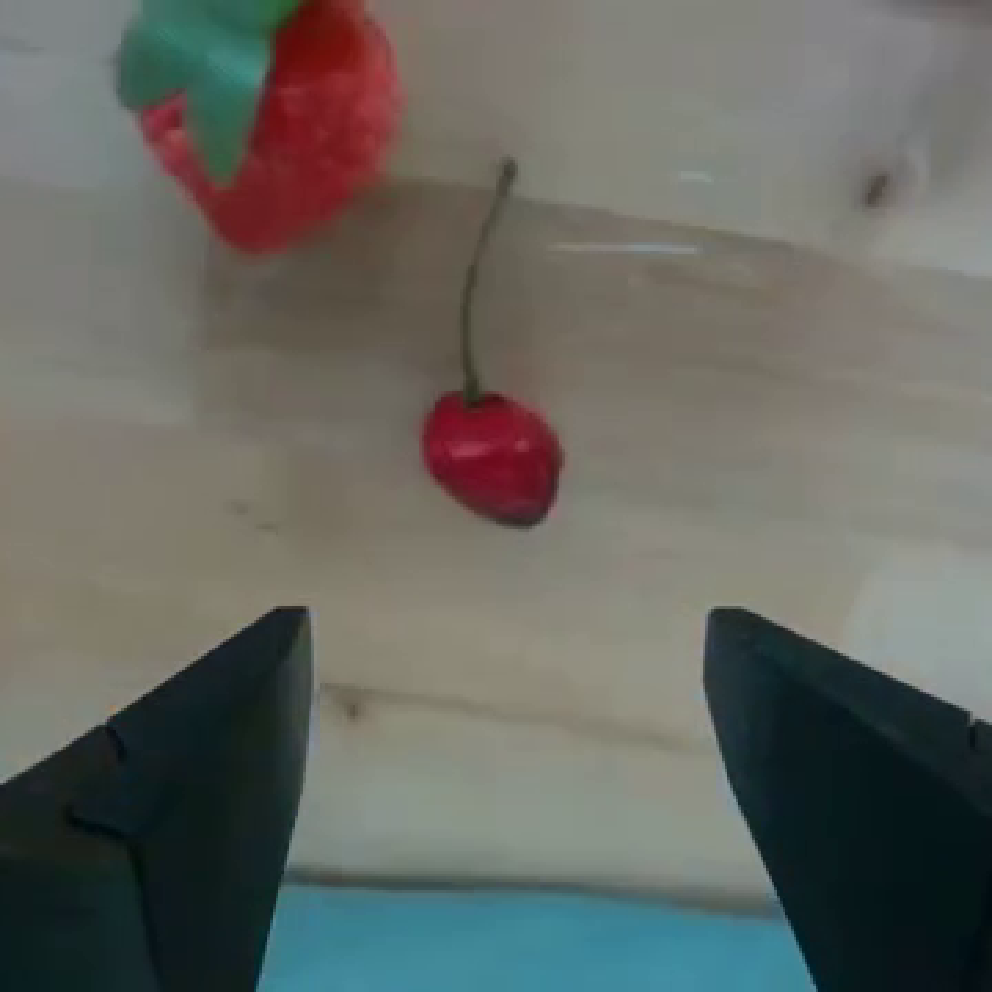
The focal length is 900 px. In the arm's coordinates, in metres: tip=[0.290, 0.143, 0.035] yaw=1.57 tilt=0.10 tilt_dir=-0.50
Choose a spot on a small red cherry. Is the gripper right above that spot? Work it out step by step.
Small red cherry: at (491, 450)
Where the gripper would land: (525, 514)
Gap right in the picture ≈ -0.006 m
Gap up in the picture ≈ 0.011 m
Picture right, in the arm's axes = (cos(yaw), sin(yaw)) = (cos(1.57), sin(1.57)) = (0.001, 1.000)
Picture up, in the arm's axes = (-sin(yaw), cos(yaw)) = (-1.000, 0.001)
Move = gap right × picture right + gap up × picture up = -0.006 × (0.001, 1.000) + 0.011 × (-1.000, 0.001) = (-0.011, -0.006) m
Target = tip + move = (0.290, 0.143) + (-0.011, -0.006) = (0.279, 0.137) m
Length of the move = √((-0.011)² + (-0.006)²) = 0.013 m
Lined up (within 0.02 m)? 0.013 < 0.02, so yes
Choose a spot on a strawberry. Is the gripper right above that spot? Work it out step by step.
Strawberry: at (332, 97)
Where the gripper would land: (525, 514)
Gap right in the picture ≈ -0.025 m
Gap up in the picture ≈ 0.060 m
Picture right, in the arm's axes = (cos(yaw), sin(yaw)) = (cos(1.57), sin(1.57)) = (0.001, 1.000)
Picture up, in the arm's axes = (-sin(yaw), cos(yaw)) = (-1.000, 0.001)
Move = gap right × picture right + gap up × picture up = -0.025 × (0.001, 1.000) + 0.060 × (-1.000, 0.001) = (-0.060, -0.025) m
Target = tip + move = (0.290, 0.143) + (-0.060, -0.025) = (0.230, 0.118) m
Length of the move = √((-0.060)² + (-0.025)²) = 0.065 m
Lined up (within 0.02 m)? 0.065 ≥ 0.02, so no
